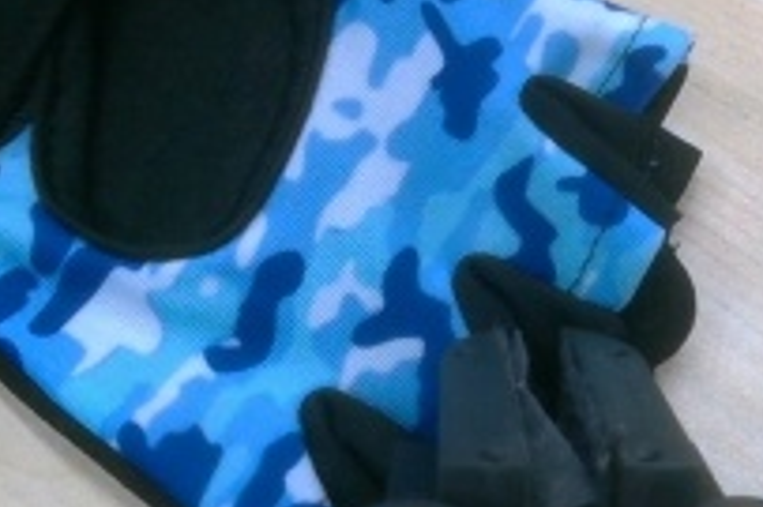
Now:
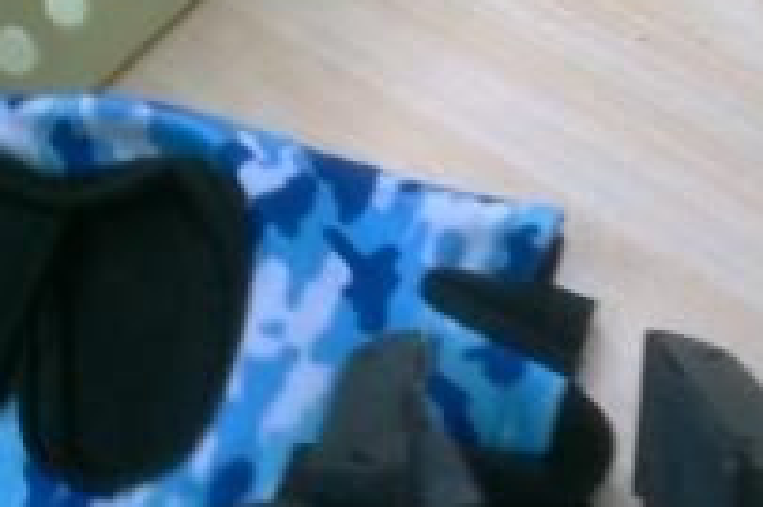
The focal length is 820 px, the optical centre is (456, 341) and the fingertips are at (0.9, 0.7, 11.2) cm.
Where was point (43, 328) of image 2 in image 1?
[69, 52]
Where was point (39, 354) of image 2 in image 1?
[61, 83]
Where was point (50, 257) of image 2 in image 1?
out of view
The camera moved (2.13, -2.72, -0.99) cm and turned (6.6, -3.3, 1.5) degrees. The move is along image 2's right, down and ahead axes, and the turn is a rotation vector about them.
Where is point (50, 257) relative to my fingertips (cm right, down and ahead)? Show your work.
Match in image 1: out of view, so can't triangulate
Depth ≈ 13.0 cm
Right of the camera = (x − centre x) × depth ÷ focal length = (50 − 456) × 13.0 ÷ 820 = -6.4 cm
Down from the camera = (y − centre y) × depth ÷ focal length = (257 − 341) × 13.0 ÷ 820 = -1.3 cm
From the fingertips = (right, down, depth) − fingertips = (-6.4, -1.3, 13.0) − (0.9, 0.7, 11.2) = (-7.3, -2.0, 1.8) cm
Would the fingertips close on that exact spot? no
